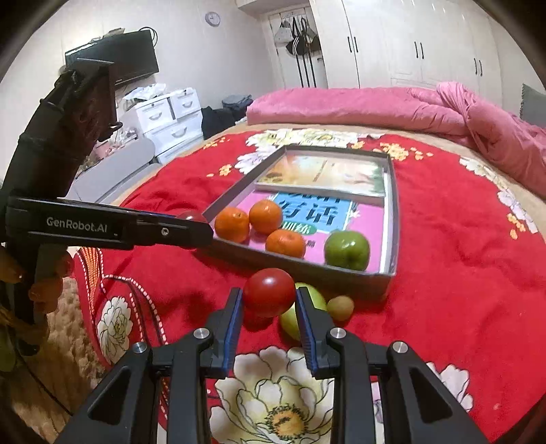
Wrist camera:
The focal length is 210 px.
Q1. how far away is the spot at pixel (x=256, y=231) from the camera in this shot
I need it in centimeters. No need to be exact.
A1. 26 cm.

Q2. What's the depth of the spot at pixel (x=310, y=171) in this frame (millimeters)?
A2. 349 mm.

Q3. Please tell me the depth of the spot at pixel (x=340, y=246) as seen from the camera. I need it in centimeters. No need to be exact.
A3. 16 cm.

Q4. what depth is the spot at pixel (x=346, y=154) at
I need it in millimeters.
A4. 373 mm.

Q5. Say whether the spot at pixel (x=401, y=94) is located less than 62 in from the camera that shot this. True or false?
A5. True.

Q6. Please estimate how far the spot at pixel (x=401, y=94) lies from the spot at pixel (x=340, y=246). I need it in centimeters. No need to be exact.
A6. 119 cm.

